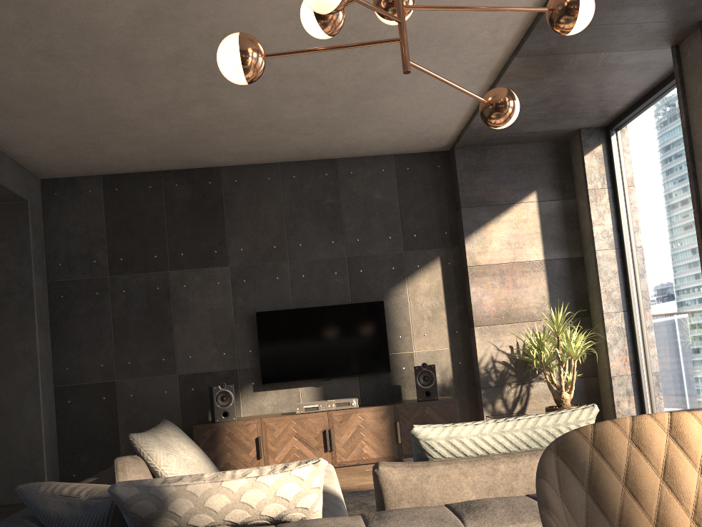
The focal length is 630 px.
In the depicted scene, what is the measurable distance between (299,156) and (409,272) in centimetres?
159

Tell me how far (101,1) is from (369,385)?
4013 millimetres

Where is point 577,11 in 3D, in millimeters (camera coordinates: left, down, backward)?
(-903, -998, -2602)

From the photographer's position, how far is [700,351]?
497 cm

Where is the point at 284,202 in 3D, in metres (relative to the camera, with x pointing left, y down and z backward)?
(0.67, -0.61, -6.44)

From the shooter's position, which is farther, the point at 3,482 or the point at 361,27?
the point at 3,482

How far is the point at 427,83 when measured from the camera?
5.02 meters

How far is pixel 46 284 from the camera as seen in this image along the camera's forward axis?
242 inches

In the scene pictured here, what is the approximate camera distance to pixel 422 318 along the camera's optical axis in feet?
20.8

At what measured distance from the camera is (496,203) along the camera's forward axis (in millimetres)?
6391

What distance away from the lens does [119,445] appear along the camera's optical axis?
19.5 feet

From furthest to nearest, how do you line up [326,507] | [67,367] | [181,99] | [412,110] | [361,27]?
[67,367] > [412,110] > [181,99] > [361,27] > [326,507]

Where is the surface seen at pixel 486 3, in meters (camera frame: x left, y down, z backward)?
(-0.82, -1.57, -3.99)

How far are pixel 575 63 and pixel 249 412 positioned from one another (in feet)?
13.6

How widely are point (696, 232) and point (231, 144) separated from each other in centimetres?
391

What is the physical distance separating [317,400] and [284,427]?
641 mm

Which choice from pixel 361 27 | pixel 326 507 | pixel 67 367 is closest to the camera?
pixel 326 507

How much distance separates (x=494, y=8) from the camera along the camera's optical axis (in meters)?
2.62

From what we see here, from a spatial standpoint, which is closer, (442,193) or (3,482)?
(3,482)

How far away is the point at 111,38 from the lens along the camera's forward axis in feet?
13.0

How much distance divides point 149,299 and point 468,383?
129 inches

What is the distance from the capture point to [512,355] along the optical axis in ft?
20.2

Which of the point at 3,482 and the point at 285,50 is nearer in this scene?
the point at 285,50
